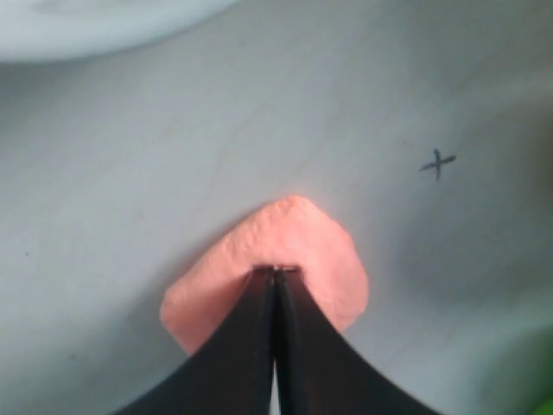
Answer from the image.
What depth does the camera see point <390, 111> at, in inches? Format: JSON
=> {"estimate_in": 4.9}
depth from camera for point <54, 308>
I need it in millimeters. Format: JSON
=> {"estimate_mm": 138}
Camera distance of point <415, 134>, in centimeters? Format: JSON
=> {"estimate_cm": 12.6}
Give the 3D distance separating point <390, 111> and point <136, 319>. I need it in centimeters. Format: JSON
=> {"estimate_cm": 10.4}
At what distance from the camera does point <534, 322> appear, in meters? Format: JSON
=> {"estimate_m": 0.143}
